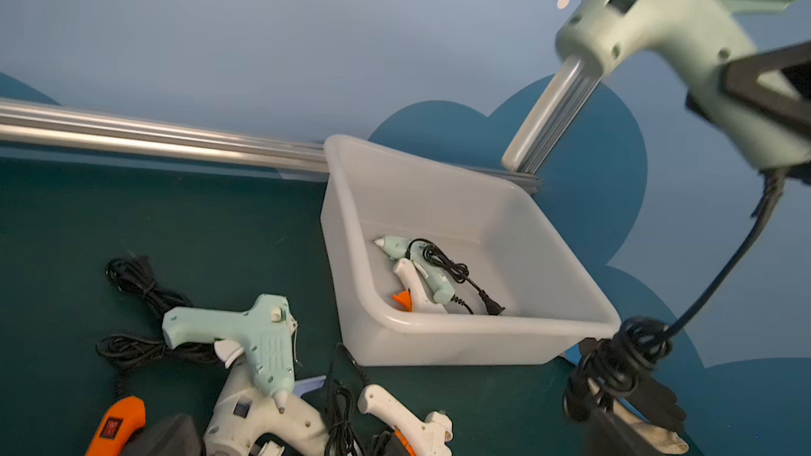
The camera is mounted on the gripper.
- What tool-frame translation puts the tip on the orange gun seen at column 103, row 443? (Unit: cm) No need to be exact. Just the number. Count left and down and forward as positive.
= (+21, +19, +11)
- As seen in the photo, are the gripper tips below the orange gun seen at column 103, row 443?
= nope
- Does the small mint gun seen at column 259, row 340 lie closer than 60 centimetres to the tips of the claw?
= yep
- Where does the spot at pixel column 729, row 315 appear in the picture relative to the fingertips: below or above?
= above
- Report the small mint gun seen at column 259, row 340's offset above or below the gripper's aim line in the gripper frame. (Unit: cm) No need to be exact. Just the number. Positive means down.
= +18
